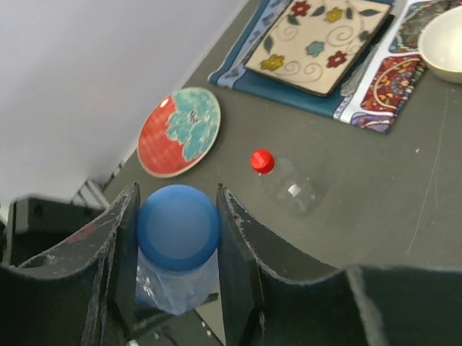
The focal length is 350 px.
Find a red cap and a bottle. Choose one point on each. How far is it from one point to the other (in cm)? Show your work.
Red cap: pixel (262, 161), depth: about 44.3 cm
Bottle: pixel (290, 189), depth: about 48.5 cm
Difference across the image: about 6.3 cm
Depth difference = 48.5 - 44.3 = 4.2 cm
Distance = sqrt(difference across the image^2 + depth difference^2) = sqrt(6.3^2 + 4.2^2) = 7.6 cm
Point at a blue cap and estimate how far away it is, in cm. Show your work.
Pixel: (177, 217)
Edge pixels: (178, 184), (178, 271)
Span in the image = 271 - 184 = 87 px
True span: about 3.1 cm
Depth = focal length * true span / span in the image = 350 * 3.1 / 87 = 12.5 cm
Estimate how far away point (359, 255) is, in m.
0.476
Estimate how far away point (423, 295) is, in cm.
3.3
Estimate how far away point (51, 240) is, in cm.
21.9
